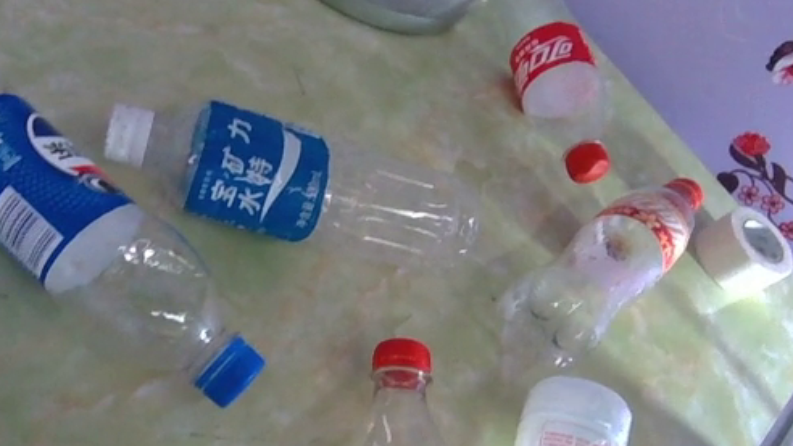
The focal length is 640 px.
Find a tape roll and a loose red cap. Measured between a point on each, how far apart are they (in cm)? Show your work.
Tape roll: pixel (743, 247), depth ≈ 50.2 cm
Loose red cap: pixel (589, 161), depth ≈ 46.8 cm
Difference in the image plane ≈ 15.1 cm
Depth difference = 50.2 − 46.8 = 3.4 cm
Straight-line distance = √(difference in the image plane² + depth difference²) = √(15.1² + 3.4²) = 15.5 cm
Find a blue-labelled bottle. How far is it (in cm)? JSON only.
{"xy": [263, 174], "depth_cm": 32.2}
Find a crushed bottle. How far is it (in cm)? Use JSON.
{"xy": [602, 263], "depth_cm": 41.3}
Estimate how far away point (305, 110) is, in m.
0.43
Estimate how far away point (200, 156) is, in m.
0.32
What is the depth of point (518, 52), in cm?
52.1
